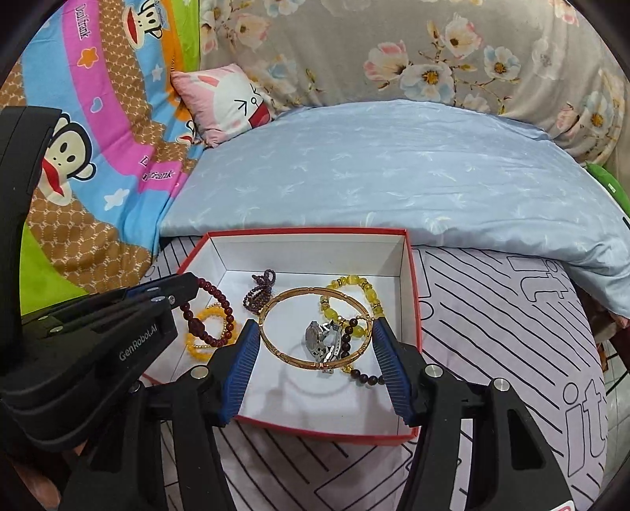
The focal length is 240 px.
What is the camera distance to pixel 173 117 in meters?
0.578

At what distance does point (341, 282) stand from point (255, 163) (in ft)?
1.225

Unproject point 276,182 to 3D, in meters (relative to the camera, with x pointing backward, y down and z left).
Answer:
(-0.403, -0.143, 0.069)

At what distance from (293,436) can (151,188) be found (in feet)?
1.728

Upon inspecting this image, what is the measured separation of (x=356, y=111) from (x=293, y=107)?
30.8cm

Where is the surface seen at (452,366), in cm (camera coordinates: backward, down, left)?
(-17.7, 9.0, -11.9)

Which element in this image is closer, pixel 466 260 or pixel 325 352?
pixel 325 352

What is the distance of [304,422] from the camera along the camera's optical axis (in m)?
0.165

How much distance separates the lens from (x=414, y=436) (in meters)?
0.098

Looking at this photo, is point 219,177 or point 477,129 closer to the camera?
point 219,177

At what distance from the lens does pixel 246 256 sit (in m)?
0.285

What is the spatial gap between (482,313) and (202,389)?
0.250m

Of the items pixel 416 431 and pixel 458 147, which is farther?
pixel 458 147

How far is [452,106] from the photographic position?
723mm

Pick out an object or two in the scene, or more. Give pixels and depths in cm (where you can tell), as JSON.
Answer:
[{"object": "purple bead strand", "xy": [260, 291]}, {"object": "striped sheet", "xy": [492, 315], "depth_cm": 20.0}, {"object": "yellow bead bracelet", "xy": [354, 295]}, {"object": "orange bead bracelet", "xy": [192, 348]}, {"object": "gold bangle", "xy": [315, 326]}, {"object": "small dark bead string", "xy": [366, 377]}]

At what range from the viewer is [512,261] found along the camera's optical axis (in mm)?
242

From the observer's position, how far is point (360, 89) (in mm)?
775

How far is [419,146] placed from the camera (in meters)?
0.465
